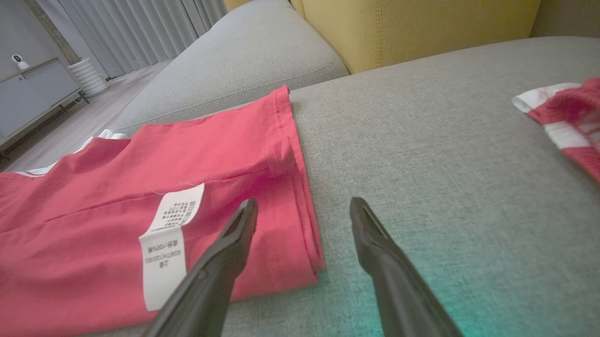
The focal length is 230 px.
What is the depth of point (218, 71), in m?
0.513
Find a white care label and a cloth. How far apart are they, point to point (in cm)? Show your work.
White care label: pixel (161, 240), depth ~ 11.0 cm
Cloth: pixel (78, 211), depth ~ 17.3 cm
Difference in the image plane ~ 10.6 cm
Depth difference = 17.3 - 11.0 = 6.3 cm
Straight-line distance = sqrt(difference in the image plane**2 + depth difference**2) = sqrt(10.6**2 + 6.3**2) = 12.3 cm
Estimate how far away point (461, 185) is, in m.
0.122
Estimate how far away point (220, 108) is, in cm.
47.4
